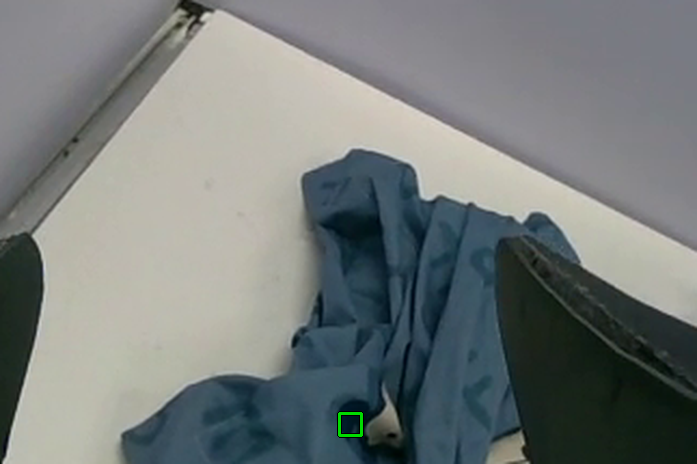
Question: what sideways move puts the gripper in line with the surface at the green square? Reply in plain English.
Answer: Around 0.036 m to the right.

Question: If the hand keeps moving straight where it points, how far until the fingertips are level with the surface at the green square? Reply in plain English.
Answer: 0.134 m ahead.

